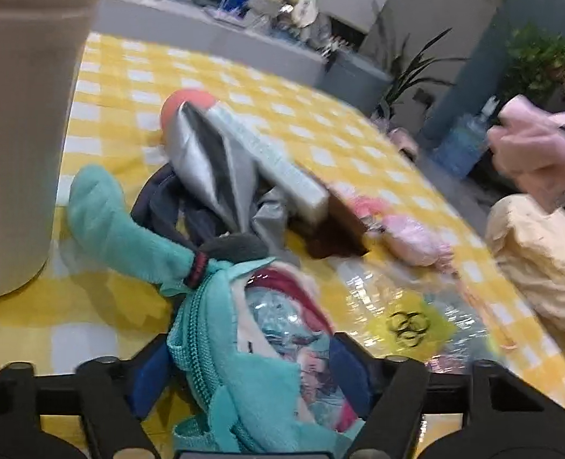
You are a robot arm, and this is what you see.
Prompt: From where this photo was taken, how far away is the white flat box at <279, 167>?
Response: 24.4 cm

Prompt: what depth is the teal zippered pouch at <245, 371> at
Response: 12.0 cm

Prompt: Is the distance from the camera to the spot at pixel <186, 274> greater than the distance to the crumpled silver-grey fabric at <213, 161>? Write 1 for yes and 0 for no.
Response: 0

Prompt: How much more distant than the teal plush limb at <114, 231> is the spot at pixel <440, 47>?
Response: 174.0 cm

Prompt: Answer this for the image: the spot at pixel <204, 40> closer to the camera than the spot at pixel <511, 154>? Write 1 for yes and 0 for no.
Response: 0

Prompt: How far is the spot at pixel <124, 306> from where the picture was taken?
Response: 17.9 cm

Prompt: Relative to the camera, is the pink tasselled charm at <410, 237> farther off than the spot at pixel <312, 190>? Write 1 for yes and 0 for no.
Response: 1

